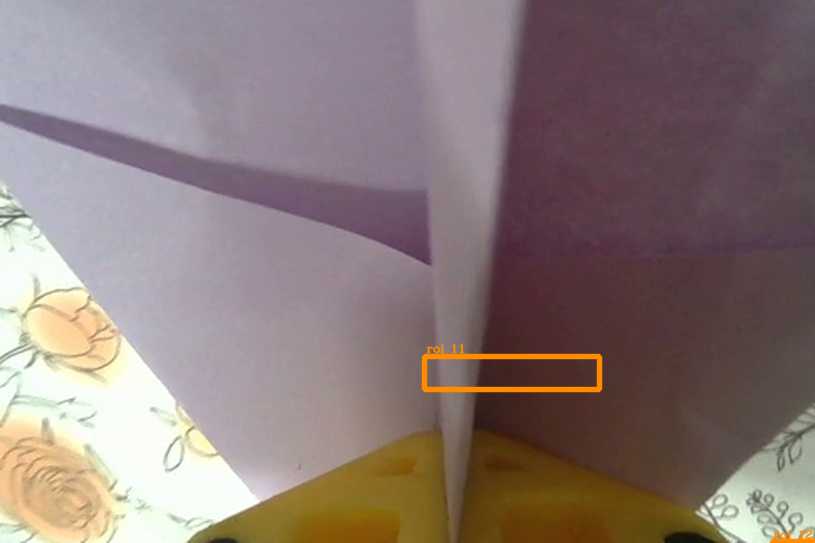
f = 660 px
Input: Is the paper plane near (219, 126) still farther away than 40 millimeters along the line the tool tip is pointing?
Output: nope
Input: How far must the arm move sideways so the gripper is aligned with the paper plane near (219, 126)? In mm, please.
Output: left: 32 millimeters
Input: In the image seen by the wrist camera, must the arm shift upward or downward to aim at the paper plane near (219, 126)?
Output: up
